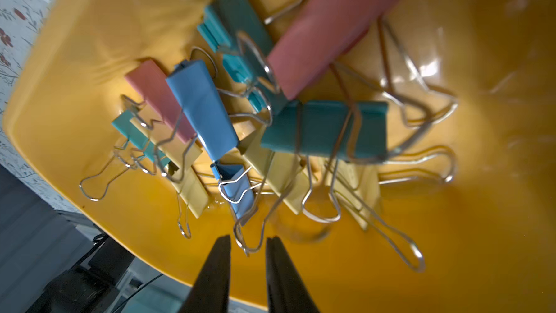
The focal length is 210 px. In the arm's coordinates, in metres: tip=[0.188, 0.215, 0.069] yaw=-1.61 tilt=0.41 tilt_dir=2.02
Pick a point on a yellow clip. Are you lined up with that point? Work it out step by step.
Yellow clip: pixel (256, 154)
Going straight down, the gripper lands at: (283, 156)
Error right in the image ≈ -0.014 m
Error up in the image ≈ 0.009 m
Image right, in the arm's axes = (cos(yaw), sin(yaw)) = (cos(-1.61), sin(-1.61)) = (-0.039, -0.999)
Image up, in the arm's axes = (-sin(yaw), cos(yaw)) = (0.999, -0.039)
Move = error right × image right + error up × image up = -0.014 × (-0.039, -0.999) + 0.009 × (0.999, -0.039) = (0.010, 0.014) m
Goal = tip + move = (0.188, 0.215) + (0.010, 0.014) = (0.198, 0.229) m
Length of the move = √(0.010² + 0.014²) = 0.017 m
Lined up (within 0.02 m)? 0.017 < 0.02, so yes
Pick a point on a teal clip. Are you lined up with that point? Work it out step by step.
Teal clip: pixel (322, 114)
Going straight down, the gripper lands at: (283, 156)
Error right in the image ≈ 0.017 m
Error up in the image ≈ 0.044 m
Image right, in the arm's axes = (cos(yaw), sin(yaw)) = (cos(-1.61), sin(-1.61)) = (-0.039, -0.999)
Image up, in the arm's axes = (-sin(yaw), cos(yaw)) = (0.999, -0.039)
Move = error right × image right + error up × image up = 0.017 × (-0.039, -0.999) + 0.044 × (0.999, -0.039) = (0.043, -0.019) m
Goal = tip + move = (0.188, 0.215) + (0.043, -0.019) = (0.231, 0.196) m
Length of the move = √(0.043² + (-0.019)²) = 0.047 m
Lined up (within 0.02 m)? 0.047 ≥ 0.02, so no
